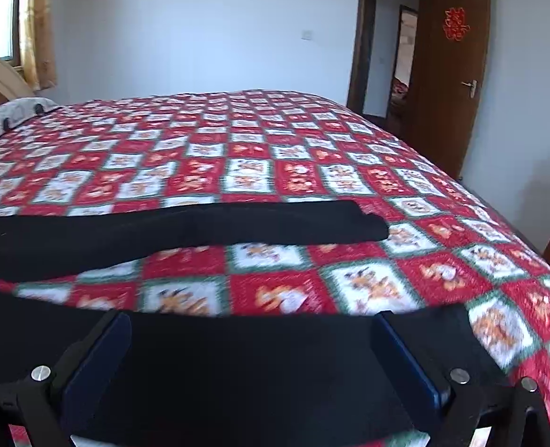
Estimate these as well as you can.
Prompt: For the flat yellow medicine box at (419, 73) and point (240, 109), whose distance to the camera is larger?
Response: not in this picture

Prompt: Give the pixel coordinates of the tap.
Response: tap not visible

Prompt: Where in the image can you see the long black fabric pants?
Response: (170, 234)

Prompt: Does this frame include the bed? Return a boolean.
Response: true

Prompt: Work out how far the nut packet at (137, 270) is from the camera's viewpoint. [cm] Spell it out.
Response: no nut packet visible

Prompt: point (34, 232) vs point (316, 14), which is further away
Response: point (316, 14)

